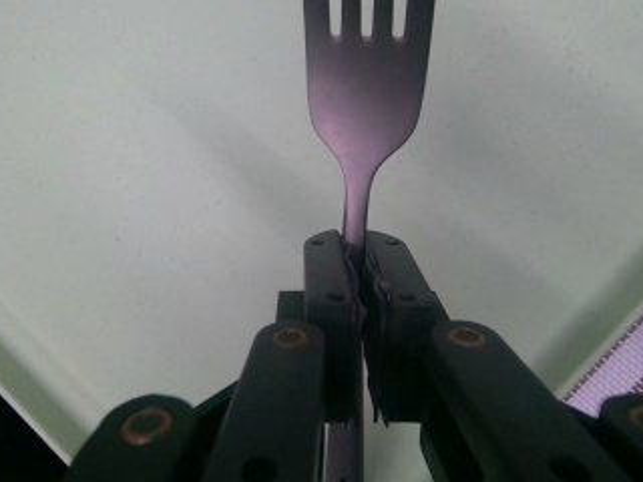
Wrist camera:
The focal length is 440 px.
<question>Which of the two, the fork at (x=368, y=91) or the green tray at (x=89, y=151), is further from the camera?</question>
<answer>the green tray</answer>
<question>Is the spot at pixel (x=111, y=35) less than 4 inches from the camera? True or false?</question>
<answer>false</answer>
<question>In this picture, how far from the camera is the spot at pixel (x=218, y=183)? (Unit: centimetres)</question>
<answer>16.3 centimetres</answer>
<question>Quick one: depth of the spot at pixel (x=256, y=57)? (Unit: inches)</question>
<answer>6.4 inches</answer>
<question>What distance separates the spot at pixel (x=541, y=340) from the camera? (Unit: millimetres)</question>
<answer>147 millimetres</answer>
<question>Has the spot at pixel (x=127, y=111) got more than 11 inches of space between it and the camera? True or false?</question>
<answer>false</answer>
